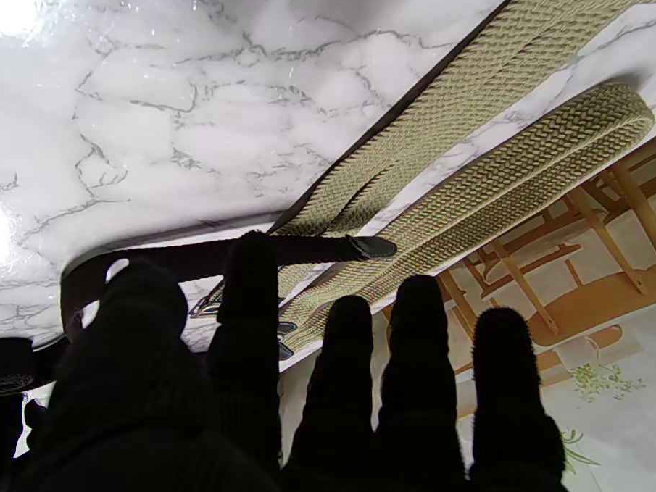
distance from the point at column 346, row 37 to the dark belt at column 299, row 248 (centimetres) ... 14
farther one between the point at column 346, row 268 and the dark belt at column 299, row 248 ... point at column 346, row 268
farthest of the point at column 287, row 314 and the point at column 178, row 174 ... point at column 287, row 314
sensor-to-point at column 597, row 74 distance (centimetres) ... 27
depth of the point at column 363, row 248 (centimetres) ... 33
